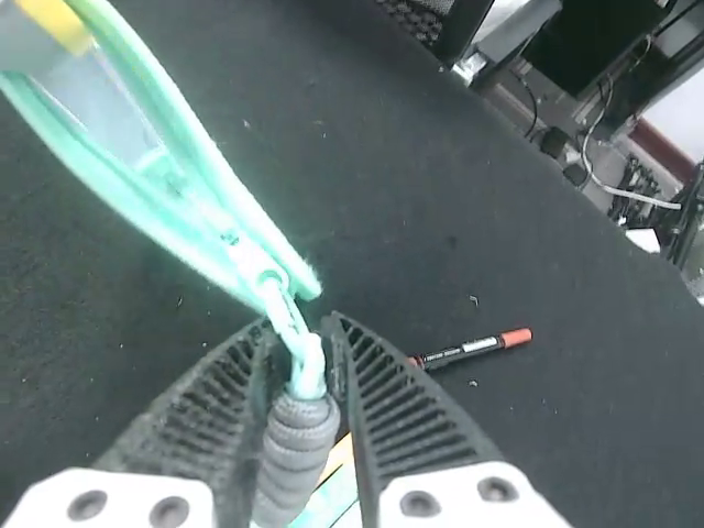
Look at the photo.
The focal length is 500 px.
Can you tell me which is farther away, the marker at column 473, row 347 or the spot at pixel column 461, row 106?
the spot at pixel column 461, row 106
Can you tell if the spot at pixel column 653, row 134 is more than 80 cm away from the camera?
yes
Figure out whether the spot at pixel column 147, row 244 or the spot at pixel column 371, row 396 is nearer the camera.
the spot at pixel column 371, row 396
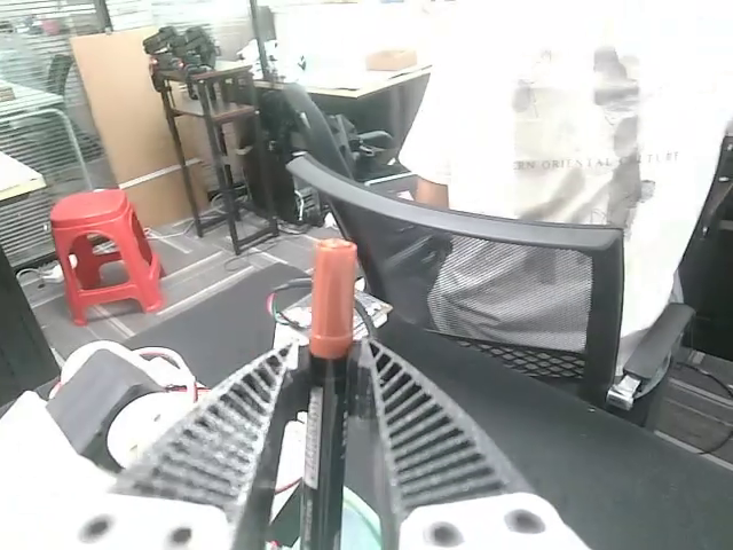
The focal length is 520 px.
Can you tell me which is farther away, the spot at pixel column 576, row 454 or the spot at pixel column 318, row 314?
the spot at pixel column 576, row 454
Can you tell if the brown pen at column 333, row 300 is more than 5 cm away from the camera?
yes
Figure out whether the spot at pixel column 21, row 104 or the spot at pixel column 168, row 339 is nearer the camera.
the spot at pixel column 168, row 339
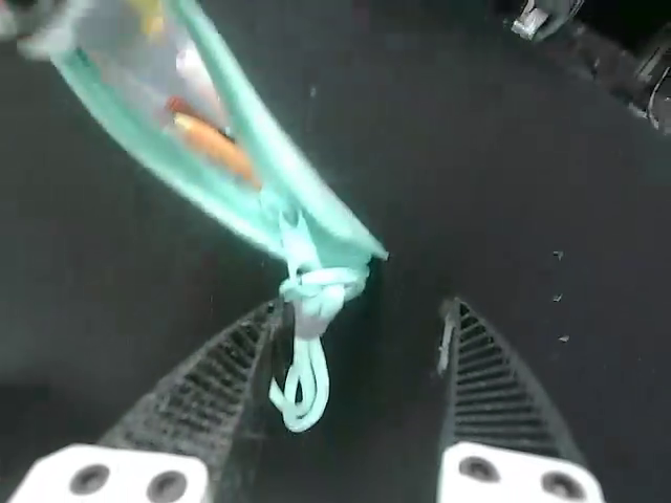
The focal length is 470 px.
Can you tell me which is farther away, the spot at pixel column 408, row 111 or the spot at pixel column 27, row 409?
the spot at pixel column 408, row 111
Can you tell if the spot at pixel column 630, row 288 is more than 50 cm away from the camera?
no
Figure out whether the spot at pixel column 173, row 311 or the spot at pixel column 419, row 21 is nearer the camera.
the spot at pixel column 173, row 311
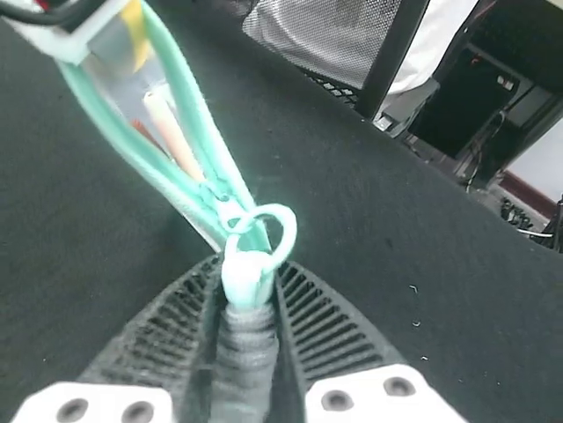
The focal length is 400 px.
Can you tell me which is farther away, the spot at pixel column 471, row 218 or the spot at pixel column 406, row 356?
the spot at pixel column 471, row 218
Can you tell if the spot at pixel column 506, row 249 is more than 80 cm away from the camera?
no
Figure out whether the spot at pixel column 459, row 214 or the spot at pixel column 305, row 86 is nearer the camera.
the spot at pixel column 459, row 214
